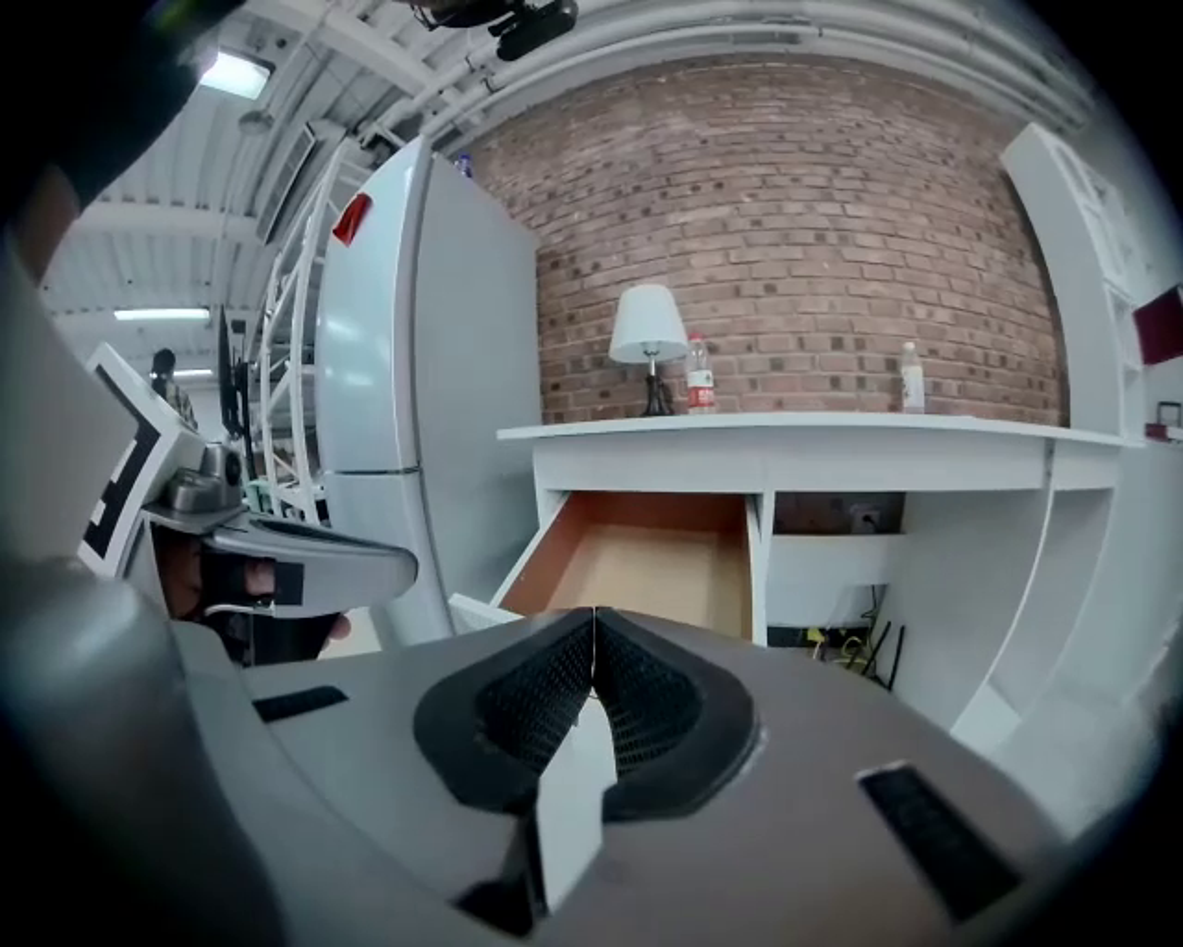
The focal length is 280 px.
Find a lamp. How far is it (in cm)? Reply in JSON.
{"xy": [647, 333], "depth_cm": 61.2}
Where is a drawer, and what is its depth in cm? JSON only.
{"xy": [647, 555], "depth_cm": 43.8}
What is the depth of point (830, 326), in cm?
61.2
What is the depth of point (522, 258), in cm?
79.3
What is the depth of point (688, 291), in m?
0.755
